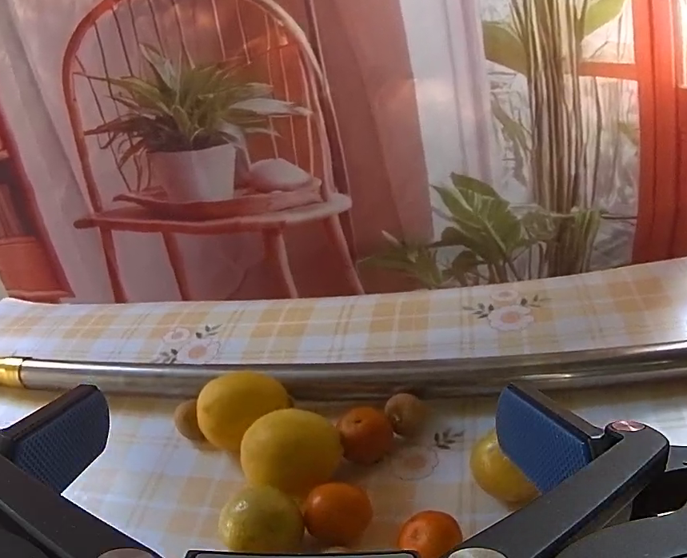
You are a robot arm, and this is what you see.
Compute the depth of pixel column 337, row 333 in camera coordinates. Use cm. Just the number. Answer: 50.7
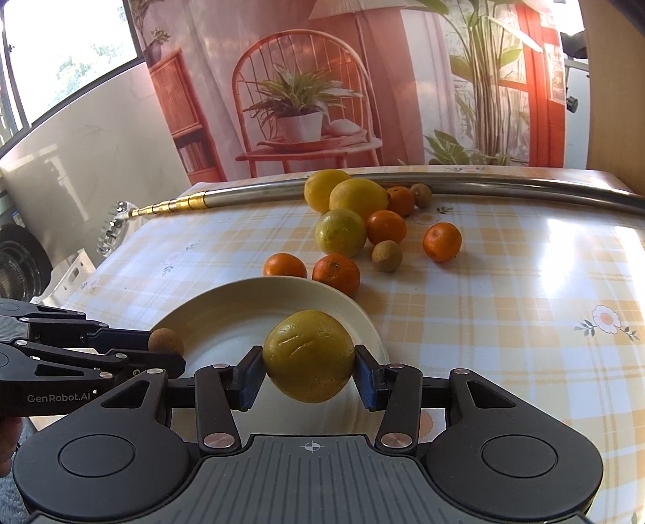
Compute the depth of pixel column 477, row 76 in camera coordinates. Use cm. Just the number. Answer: 48.9
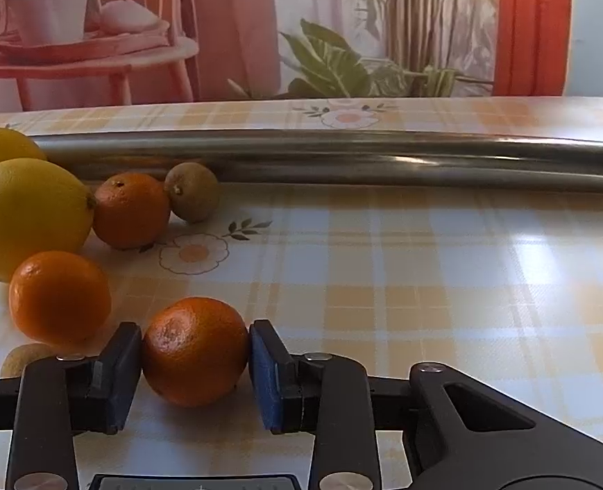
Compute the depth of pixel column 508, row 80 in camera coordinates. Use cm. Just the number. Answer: 60.2
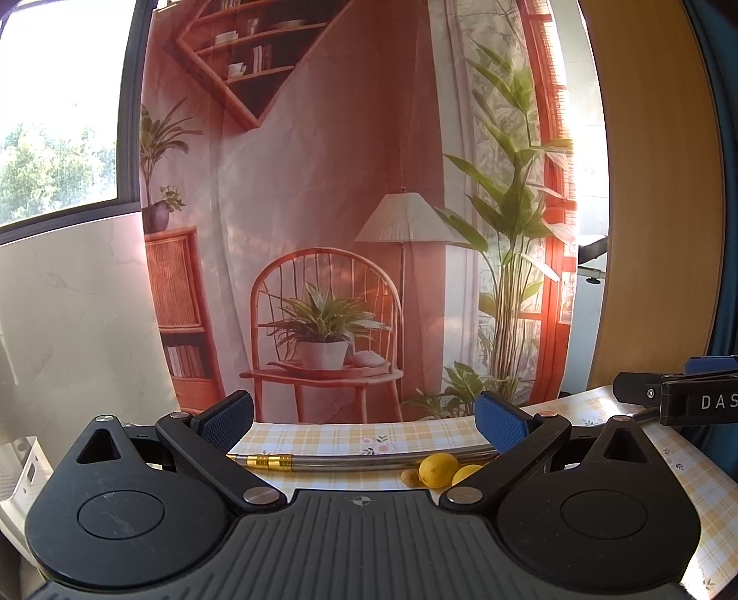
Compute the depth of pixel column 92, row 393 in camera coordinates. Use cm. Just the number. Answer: 97.5
